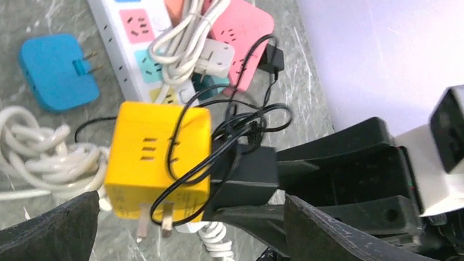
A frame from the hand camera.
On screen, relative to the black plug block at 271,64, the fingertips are lower.
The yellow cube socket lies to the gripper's left.
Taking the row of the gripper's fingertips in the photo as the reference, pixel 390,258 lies below it.
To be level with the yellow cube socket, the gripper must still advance 2 centimeters.
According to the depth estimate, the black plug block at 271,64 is 50 centimeters from the camera.
